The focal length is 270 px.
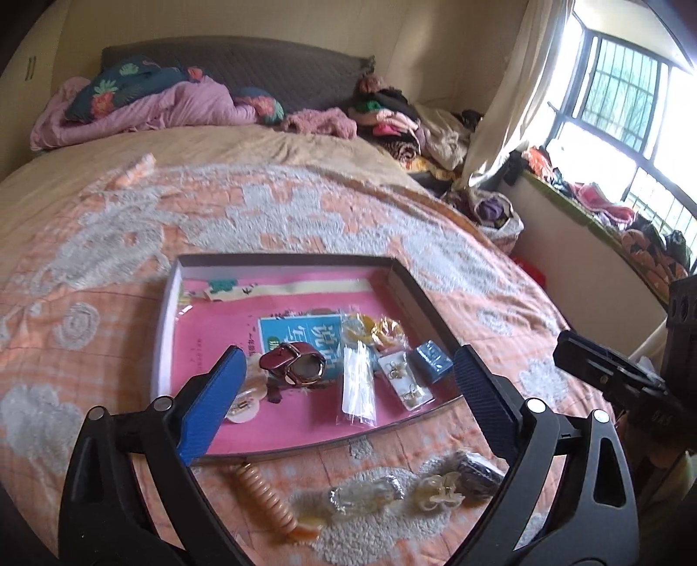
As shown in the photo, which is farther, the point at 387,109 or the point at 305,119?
the point at 387,109

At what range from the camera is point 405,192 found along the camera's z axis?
0.775 metres

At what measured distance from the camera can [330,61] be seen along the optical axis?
4.855 ft

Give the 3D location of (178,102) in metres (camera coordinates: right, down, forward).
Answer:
(-0.813, -0.841, 0.897)

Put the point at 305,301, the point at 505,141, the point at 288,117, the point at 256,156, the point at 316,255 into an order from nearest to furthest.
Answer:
the point at 305,301 < the point at 316,255 < the point at 256,156 < the point at 288,117 < the point at 505,141

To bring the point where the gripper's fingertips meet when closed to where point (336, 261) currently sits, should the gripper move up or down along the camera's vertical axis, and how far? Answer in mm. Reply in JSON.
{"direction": "up", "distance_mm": 56}

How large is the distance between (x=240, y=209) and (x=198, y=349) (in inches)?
12.12

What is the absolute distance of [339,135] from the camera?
4.269 feet

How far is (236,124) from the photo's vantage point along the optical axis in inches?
43.84

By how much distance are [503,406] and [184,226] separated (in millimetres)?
452

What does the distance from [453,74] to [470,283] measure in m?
2.444

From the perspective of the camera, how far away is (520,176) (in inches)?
61.01

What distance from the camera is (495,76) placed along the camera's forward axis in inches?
56.38

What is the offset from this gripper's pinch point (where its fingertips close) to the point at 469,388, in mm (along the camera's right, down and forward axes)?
(48, 8, -40)

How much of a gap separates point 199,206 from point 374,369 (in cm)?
41.0

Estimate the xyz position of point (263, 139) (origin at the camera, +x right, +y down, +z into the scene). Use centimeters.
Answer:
(-34.2, -55.9, 95.3)

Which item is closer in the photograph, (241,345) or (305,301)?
(241,345)

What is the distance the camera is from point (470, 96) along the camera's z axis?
1697 millimetres

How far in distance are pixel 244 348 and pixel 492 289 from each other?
17.81 inches

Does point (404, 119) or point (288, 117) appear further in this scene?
point (404, 119)

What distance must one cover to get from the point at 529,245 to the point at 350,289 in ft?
5.570

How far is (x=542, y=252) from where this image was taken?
1.423 m

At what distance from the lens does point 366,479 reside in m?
0.180

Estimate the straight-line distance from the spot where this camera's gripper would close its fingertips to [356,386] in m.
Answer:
0.116

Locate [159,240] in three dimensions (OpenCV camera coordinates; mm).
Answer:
(-279, -55, 326)

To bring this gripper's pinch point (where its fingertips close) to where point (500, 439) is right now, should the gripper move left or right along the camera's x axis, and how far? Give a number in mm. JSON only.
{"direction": "right", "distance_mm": 48}

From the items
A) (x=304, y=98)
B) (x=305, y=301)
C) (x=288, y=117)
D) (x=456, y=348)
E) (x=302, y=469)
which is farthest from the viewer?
(x=304, y=98)
